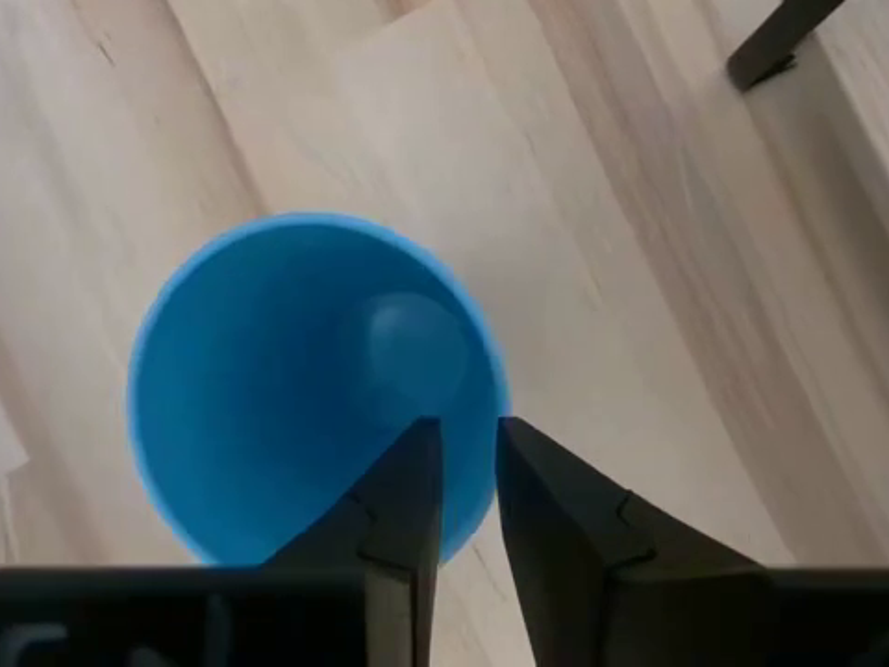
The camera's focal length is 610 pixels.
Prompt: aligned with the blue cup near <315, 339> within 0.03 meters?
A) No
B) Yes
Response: A

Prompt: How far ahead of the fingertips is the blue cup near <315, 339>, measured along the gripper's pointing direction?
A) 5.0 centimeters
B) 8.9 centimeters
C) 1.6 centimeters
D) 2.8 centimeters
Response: B

